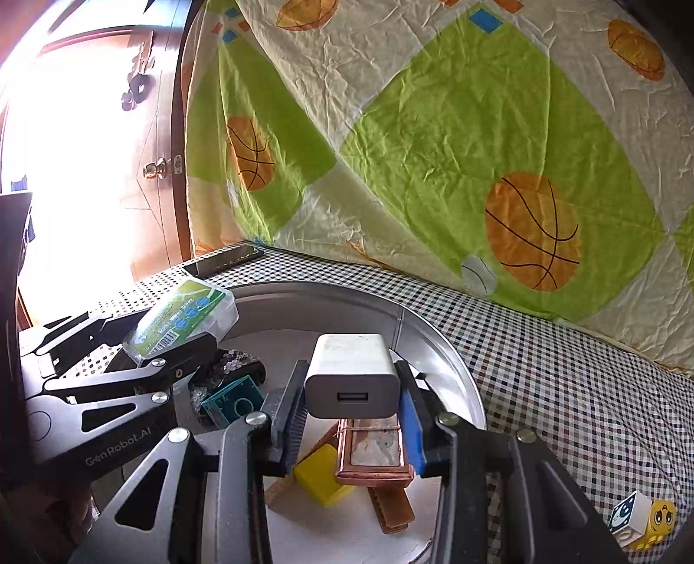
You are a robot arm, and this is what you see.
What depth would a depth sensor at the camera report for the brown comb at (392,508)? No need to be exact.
Approx. 11 cm
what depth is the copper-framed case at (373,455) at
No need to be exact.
Approx. 13 cm
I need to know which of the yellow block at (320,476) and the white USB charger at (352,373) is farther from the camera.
The yellow block
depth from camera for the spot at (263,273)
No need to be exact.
Approx. 44 cm
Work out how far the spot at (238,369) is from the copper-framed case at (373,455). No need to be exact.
Approx. 13 cm
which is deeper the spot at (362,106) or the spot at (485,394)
The spot at (362,106)
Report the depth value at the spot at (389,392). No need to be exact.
Approx. 10 cm
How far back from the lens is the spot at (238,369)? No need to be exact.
Approx. 19 cm
